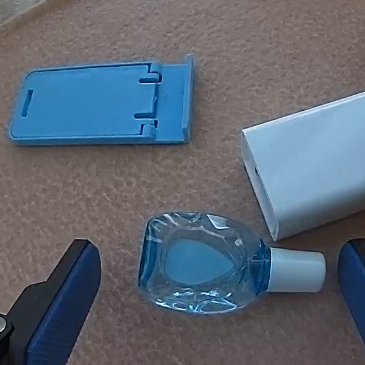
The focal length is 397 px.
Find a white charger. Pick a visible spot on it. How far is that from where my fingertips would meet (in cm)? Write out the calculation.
Where the fingertips would meet: pixel (219, 242), depth: about 13.1 cm
White charger: pixel (324, 173), depth: about 11.2 cm
Forward = object depth - fingertip depth = 11.2 - 13.1 = -1.9 cm
Right of the fingertips: about 3.1 cm
Down from the fingertips: about -2.5 cm
Total distance = sqrt(forward^2 + right^2 + down^2) = sqrt((-1.9)^2 + 3.1^2 + (-2.5)^2) = 4.4 cm
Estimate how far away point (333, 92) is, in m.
0.15
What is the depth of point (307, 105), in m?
0.15
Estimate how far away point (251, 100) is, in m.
0.15
